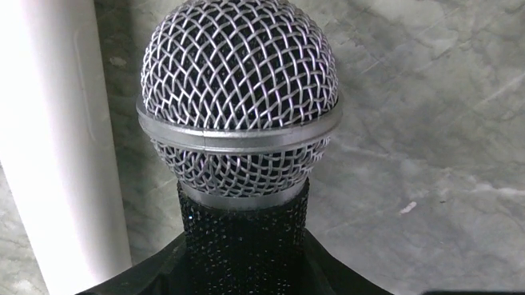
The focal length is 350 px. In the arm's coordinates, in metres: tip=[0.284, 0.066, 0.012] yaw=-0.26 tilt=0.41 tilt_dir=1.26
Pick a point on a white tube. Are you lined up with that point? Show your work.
White tube: at (37, 136)
Spot straight below the gripper: (248, 233)
Offset right in the picture ~ -0.062 m
Offset up in the picture ~ 0.052 m
Picture right, in the arm's axes = (cos(yaw), sin(yaw)) = (cos(-0.26), sin(-0.26)) = (0.966, -0.257)
Picture up, in the arm's axes = (-sin(yaw), cos(yaw)) = (0.257, 0.966)
Move = offset right * picture right + offset up * picture up = -0.062 * (0.966, -0.257) + 0.052 * (0.257, 0.966) = (-0.047, 0.066) m
Goal = tip + move = (0.284, 0.066) + (-0.047, 0.066) = (0.237, 0.132) m
Distance to move = sqrt((-0.047)**2 + 0.066**2) = 0.081 m
Lined up (within 0.02 m)? 0.081 >= 0.02, so no
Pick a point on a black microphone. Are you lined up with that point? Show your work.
Black microphone: at (239, 88)
Spot straight below the gripper: (248, 233)
Offset right in the picture ~ 0.000 m
Offset up in the picture ~ 0.069 m
Picture right, in the arm's axes = (cos(yaw), sin(yaw)) = (cos(-0.26), sin(-0.26)) = (0.966, -0.257)
Picture up, in the arm's axes = (-sin(yaw), cos(yaw)) = (0.257, 0.966)
Move = offset right * picture right + offset up * picture up = 0.000 * (0.966, -0.257) + 0.069 * (0.257, 0.966) = (0.018, 0.067) m
Goal = tip + move = (0.284, 0.066) + (0.018, 0.067) = (0.302, 0.133) m
Distance to move = sqrt(0.018**2 + 0.067**2) = 0.069 m
Lined up (within 0.02 m)? 0.069 >= 0.02, so no
